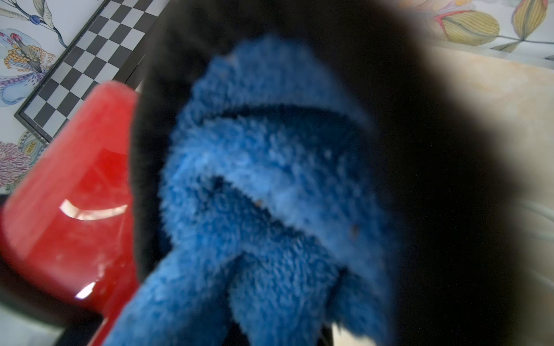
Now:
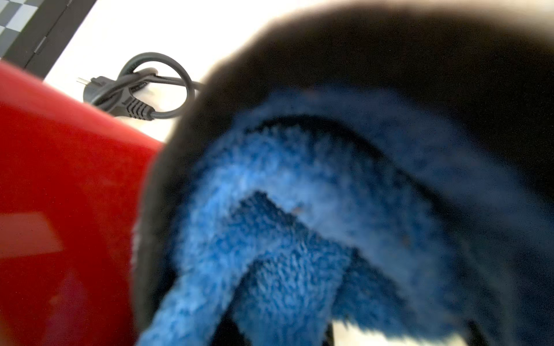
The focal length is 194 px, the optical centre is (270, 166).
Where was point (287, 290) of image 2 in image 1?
moved
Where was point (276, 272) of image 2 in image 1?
moved
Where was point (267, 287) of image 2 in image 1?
moved
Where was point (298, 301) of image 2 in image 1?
moved
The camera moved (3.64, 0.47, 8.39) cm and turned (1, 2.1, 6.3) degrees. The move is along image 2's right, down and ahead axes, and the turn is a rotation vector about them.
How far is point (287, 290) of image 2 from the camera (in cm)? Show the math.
In image 1: it moved, so can't triangulate
Estimated depth: about 6.0 cm
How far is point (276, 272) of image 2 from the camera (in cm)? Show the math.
In image 1: it moved, so can't triangulate
Estimated depth: about 6.2 cm
